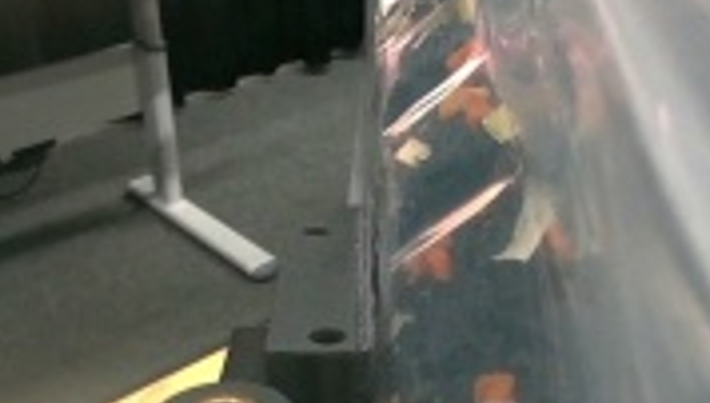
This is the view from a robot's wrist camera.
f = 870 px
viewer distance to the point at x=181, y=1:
7.9 feet
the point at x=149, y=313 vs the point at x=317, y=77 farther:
The point at x=317, y=77
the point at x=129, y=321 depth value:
5.6 feet
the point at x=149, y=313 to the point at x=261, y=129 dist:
2.7 feet
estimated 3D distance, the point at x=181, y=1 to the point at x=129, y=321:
3.4 feet
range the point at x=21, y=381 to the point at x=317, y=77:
4.9 feet
